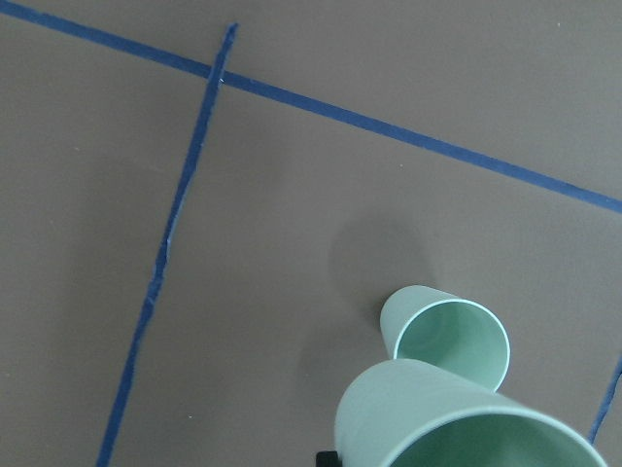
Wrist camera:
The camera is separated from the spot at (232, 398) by 14.4 inches.
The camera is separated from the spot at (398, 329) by 12.0 inches.
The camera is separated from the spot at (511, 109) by 13.9 inches.
